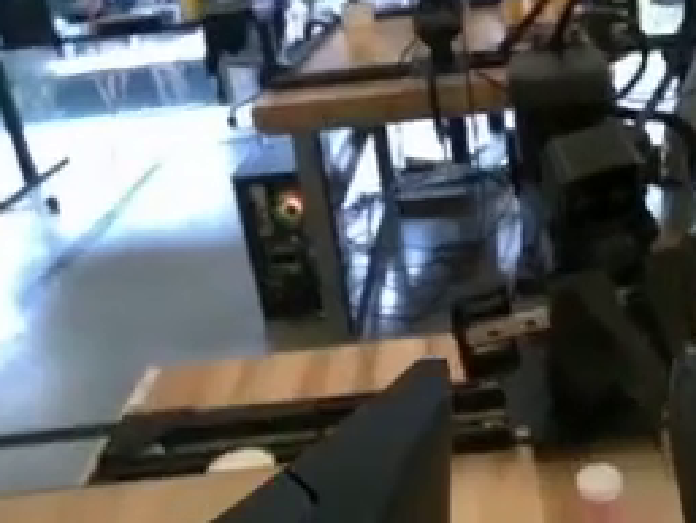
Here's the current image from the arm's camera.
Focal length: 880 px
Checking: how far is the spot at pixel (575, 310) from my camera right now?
44.1 centimeters.
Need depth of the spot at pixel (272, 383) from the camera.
80.6 centimeters.
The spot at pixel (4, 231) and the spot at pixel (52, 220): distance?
21.0 centimeters.
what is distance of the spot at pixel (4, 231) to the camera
410.1 centimeters.
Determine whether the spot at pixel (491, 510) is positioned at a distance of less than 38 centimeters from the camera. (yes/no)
No.
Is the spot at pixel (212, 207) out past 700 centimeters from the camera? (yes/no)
No.
